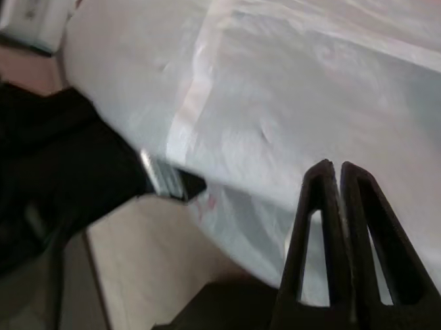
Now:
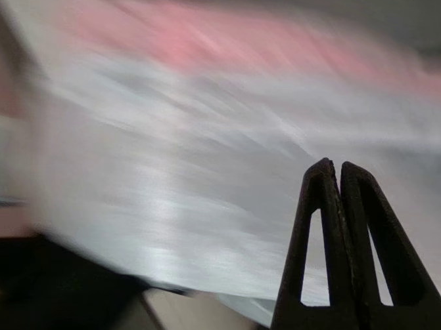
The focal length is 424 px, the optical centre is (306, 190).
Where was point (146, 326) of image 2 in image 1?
[79, 260]
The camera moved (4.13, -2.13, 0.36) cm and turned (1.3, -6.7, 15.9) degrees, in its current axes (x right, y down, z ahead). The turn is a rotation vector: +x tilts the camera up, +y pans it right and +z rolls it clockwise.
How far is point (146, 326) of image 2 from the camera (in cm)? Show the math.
Match in image 1: (79, 260)
Lens distortion: small
Corrected for the turn = (79, 260) rotated by (-1.3, 6.7, -15.9) degrees = (165, 316)
Disparity in x = 165 − 146 = 19 px
Pixels from centre = 165 − 306 = -141 px
Depth = (focal length × move right − pixels from centre × move ahead) / disparity = (424 × 4.13 − (-141) × 0.36) / 19 = (1751.12 − (-50.76)) / 19 = 1801.88 / 19 = 94.8 cm
